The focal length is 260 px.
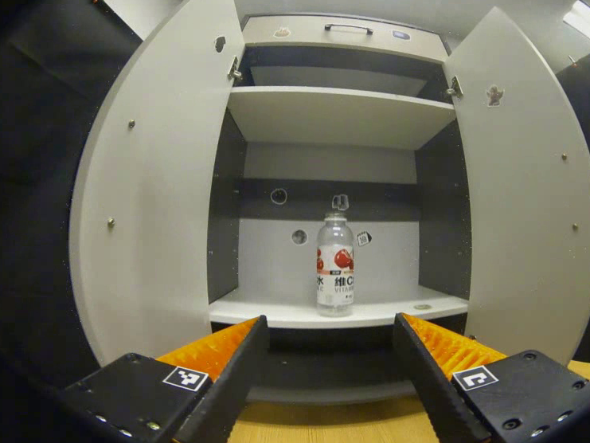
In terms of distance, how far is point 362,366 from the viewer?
1.630 feet

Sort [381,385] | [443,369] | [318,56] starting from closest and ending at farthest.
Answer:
1. [443,369]
2. [381,385]
3. [318,56]

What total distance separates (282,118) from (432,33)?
19.19 inches

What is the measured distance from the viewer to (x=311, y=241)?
62.1 centimetres

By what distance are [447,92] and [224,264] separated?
620mm

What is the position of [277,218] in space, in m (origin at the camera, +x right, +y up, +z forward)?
(-0.043, 0.007, 0.623)

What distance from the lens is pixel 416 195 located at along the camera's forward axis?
61.4 centimetres

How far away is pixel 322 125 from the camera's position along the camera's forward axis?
0.526 meters

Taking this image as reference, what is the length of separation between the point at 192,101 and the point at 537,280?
0.511 m

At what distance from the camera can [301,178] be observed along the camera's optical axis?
0.621m

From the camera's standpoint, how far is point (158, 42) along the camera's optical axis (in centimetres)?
15.4

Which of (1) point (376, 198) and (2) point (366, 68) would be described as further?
(1) point (376, 198)

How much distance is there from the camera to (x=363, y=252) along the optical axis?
61.9 centimetres

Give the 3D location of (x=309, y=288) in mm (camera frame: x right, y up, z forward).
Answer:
(32, -193, 623)

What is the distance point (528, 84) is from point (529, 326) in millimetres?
382

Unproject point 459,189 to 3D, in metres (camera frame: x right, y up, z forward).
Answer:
(0.315, 0.067, 0.413)

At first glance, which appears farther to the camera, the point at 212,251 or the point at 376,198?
the point at 376,198

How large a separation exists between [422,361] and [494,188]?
1.168ft

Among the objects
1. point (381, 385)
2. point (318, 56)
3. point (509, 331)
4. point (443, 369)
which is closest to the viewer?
point (443, 369)

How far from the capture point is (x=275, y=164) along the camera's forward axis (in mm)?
624

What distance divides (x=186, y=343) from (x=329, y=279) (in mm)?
236

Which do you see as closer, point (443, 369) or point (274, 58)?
point (443, 369)

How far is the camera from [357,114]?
1.519ft
